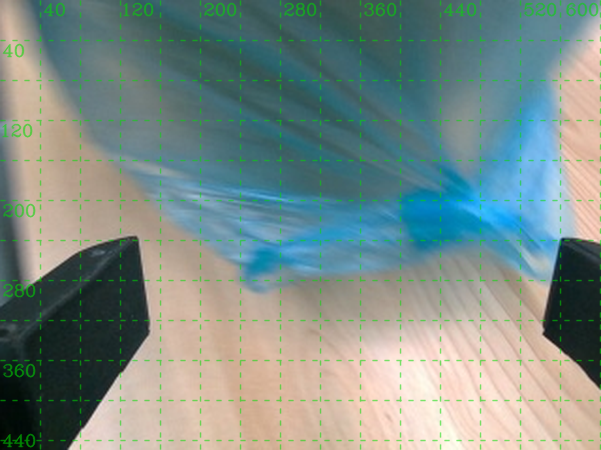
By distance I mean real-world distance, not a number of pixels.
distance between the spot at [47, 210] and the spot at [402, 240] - 21 centimetres
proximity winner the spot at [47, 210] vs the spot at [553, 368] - the spot at [553, 368]
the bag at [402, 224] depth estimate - 23 centimetres
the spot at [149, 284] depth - 22 centimetres
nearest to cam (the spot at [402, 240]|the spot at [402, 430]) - the spot at [402, 430]
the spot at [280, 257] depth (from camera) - 23 centimetres
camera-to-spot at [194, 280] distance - 22 centimetres
